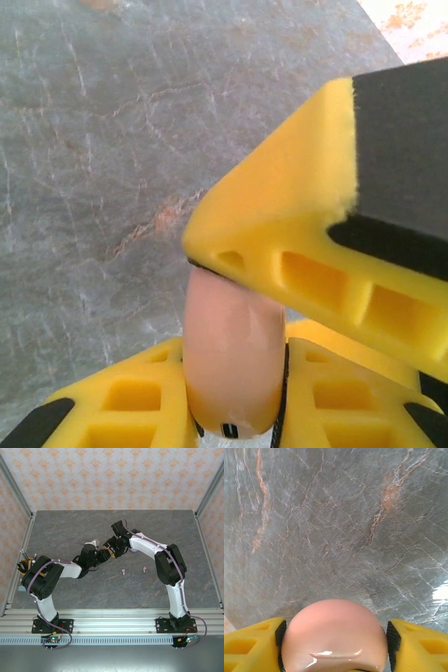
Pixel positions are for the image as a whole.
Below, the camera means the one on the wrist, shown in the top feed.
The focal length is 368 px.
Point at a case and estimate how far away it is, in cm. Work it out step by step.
Position in the image: (230, 327)
Endpoints: (183, 352), (284, 355)
Apparent span = sqrt((284 - 183)^2 + (355 - 352)^2) = 101 px
Real span: about 1.8 cm
Depth = focal length * real span / apparent span = 368 * 1.8 / 101 = 6.6 cm
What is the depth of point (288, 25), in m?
0.30
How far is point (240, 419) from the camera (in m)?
0.07
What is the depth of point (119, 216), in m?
0.15
